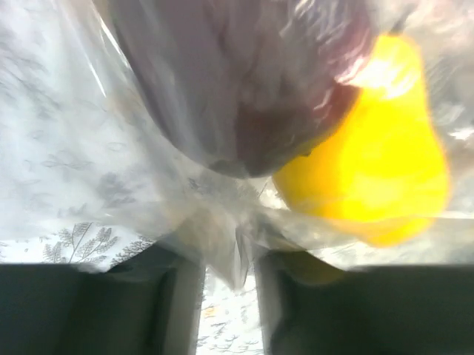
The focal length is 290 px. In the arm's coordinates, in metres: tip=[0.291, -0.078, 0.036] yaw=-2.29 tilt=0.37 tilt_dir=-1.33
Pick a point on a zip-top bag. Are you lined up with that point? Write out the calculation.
Zip-top bag: pixel (184, 221)
Spot straight below the gripper: (219, 187)
Error right in the image ~ -0.023 m
Error up in the image ~ -0.021 m
Image right, in the arm's axes = (cos(yaw), sin(yaw)) = (cos(-2.29), sin(-2.29)) = (-0.659, -0.752)
Image up, in the arm's axes = (-sin(yaw), cos(yaw)) = (0.752, -0.659)
Move = error right * image right + error up * image up = -0.023 * (-0.659, -0.752) + (-0.021) * (0.752, -0.659) = (-0.001, 0.031) m
Goal = tip + move = (0.291, -0.078) + (-0.001, 0.031) = (0.290, -0.047) m
Length of the move = sqrt((-0.001)**2 + 0.031**2) = 0.031 m
Lined up (within 0.02 m)? 0.031 >= 0.02, so no
